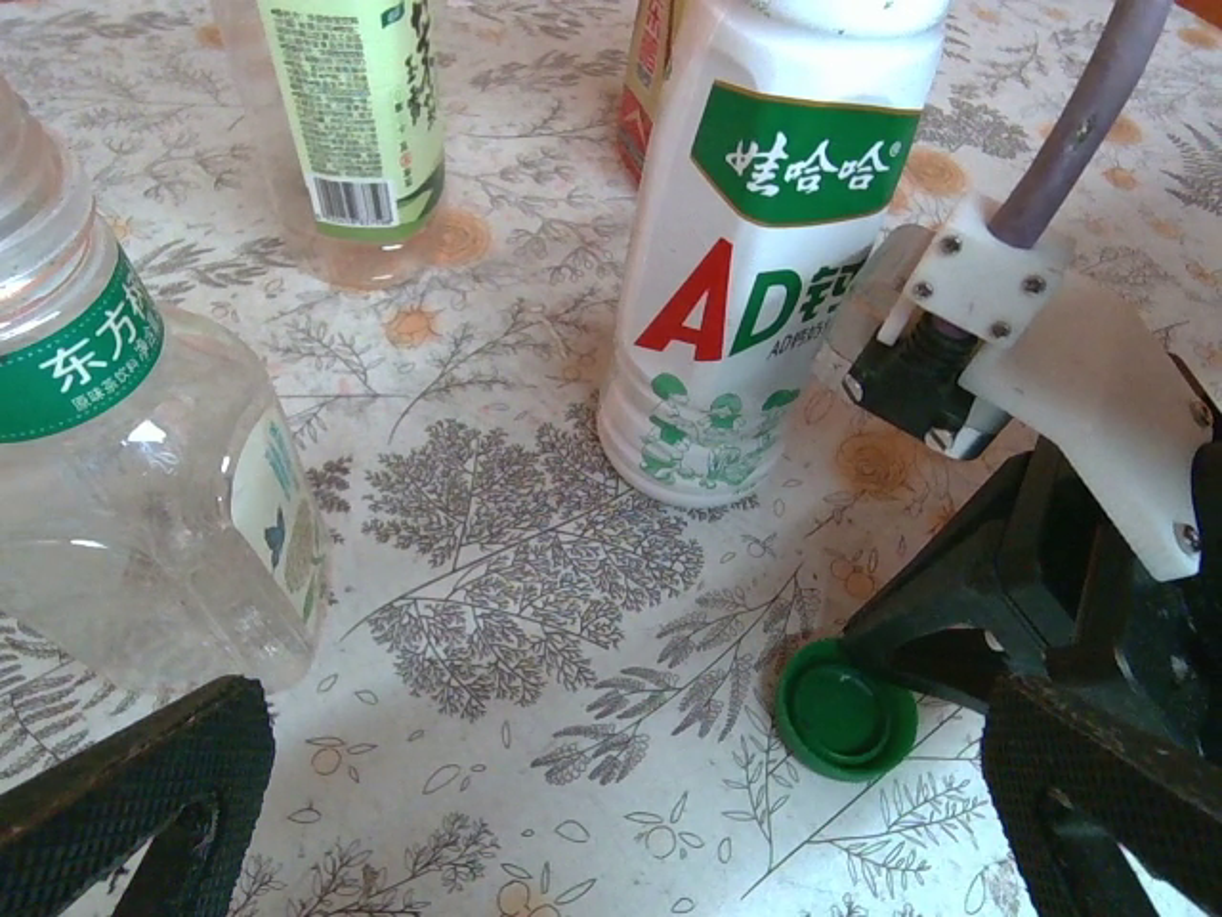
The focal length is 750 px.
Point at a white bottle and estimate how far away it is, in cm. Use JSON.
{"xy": [795, 96], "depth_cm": 14.0}
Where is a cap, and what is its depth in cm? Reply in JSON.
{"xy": [846, 725], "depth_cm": 21.9}
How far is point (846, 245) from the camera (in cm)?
16.9
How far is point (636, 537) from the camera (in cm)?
25.3
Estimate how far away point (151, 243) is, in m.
0.31
